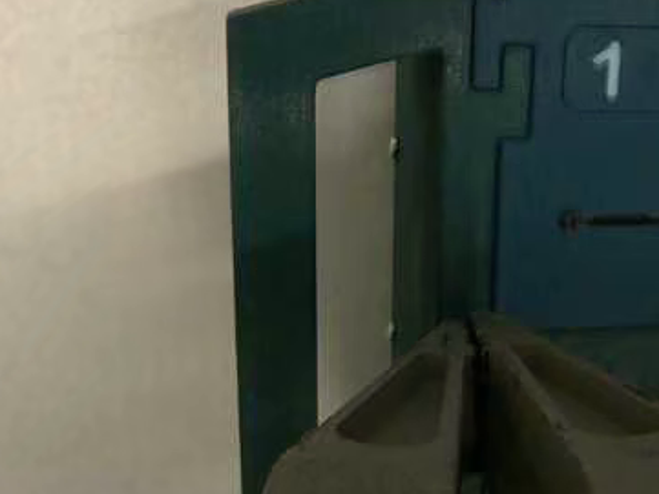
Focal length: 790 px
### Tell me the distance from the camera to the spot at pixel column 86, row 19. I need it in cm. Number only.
21.8

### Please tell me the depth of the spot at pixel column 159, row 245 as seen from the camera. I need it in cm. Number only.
23.6

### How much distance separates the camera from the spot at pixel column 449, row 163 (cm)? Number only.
13.9

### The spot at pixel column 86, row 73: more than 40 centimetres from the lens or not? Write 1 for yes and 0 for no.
0

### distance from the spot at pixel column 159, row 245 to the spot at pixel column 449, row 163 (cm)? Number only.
12.0

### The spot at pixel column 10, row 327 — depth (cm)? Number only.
24.2

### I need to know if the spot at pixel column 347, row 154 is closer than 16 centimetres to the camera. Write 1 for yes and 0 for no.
0

